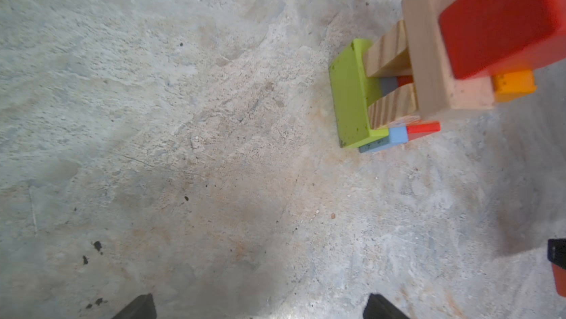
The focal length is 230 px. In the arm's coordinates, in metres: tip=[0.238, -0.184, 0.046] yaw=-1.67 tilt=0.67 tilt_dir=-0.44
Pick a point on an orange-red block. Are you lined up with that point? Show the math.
Orange-red block: pixel (521, 21)
Where the gripper would land if it went straight down: (238, 278)
Offset right in the picture ≈ 0.078 m
Offset up in the picture ≈ 0.095 m
Picture right, in the arm's axes = (cos(yaw), sin(yaw)) = (cos(-1.67), sin(-1.67)) = (-0.099, -0.995)
Picture up, in the arm's axes = (-sin(yaw), cos(yaw)) = (0.995, -0.099)
Move = offset right × picture right + offset up × picture up = 0.078 × (-0.099, -0.995) + 0.095 × (0.995, -0.099) = (0.087, -0.087) m
New position = tip + move = (0.238, -0.184) + (0.087, -0.087) = (0.325, -0.271) m
Distance to move = √(0.087² + (-0.087)²) = 0.123 m
Lined up (within 0.02 m)? 0.123 ≥ 0.02, so no
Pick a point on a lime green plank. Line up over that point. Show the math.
Lime green plank: pixel (355, 89)
Where the gripper would land if it went straight down: (238, 278)
Offset right in the picture ≈ 0.070 m
Offset up in the picture ≈ 0.110 m
Picture right, in the arm's axes = (cos(yaw), sin(yaw)) = (cos(-1.67), sin(-1.67)) = (-0.099, -0.995)
Picture up, in the arm's axes = (-sin(yaw), cos(yaw)) = (0.995, -0.099)
Move = offset right × picture right + offset up × picture up = 0.070 × (-0.099, -0.995) + 0.110 × (0.995, -0.099) = (0.103, -0.081) m
New position = tip + move = (0.238, -0.184) + (0.103, -0.081) = (0.341, -0.265) m
Distance to move = √(0.103² + (-0.081)²) = 0.131 m
Lined up before moving (within 0.02 m)? 0.131 ≥ 0.02, so no
